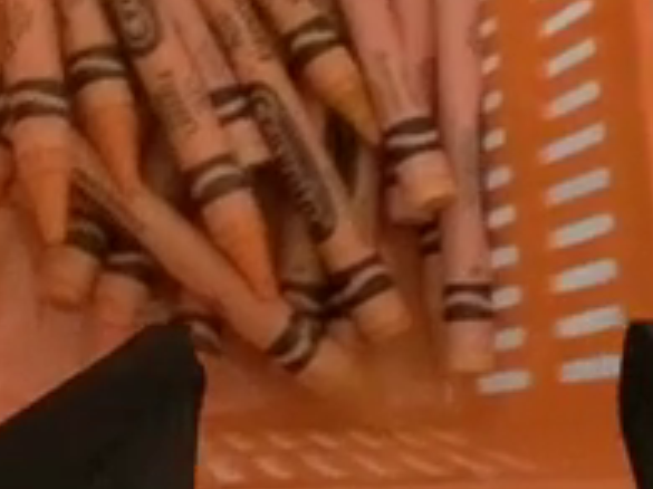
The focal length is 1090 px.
In this picture, how far from the camera is the surface at (185, 199)?
A: 0.091 m
B: 0.178 m
B: 0.178 m
In this picture, how far from the camera is the surface at (323, 98)?
A: 0.050 m
B: 0.025 m
C: 0.097 m
D: 0.188 m
D: 0.188 m
How far does the camera sit from the surface at (460, 205)?
A: 0.091 m
B: 0.187 m
B: 0.187 m
what depth is the surface at (102, 286) at
A: 0.082 m
B: 0.176 m
B: 0.176 m
Say the depth of the surface at (631, 85).
A: 0.164 m
B: 0.353 m
C: 0.761 m
D: 0.076 m
A: 0.164 m
From this vantage point, how far off is the surface at (5, 239)?
A: 0.368 m
B: 0.181 m
C: 0.089 m
D: 0.747 m
B: 0.181 m
How far back from the lens is the surface at (326, 360)?
A: 0.179 m
B: 0.343 m
A: 0.179 m
need distance the surface at (323, 98) to the surface at (631, 85)
A: 0.015 m
B: 0.029 m
C: 0.098 m
D: 0.053 m
D: 0.053 m
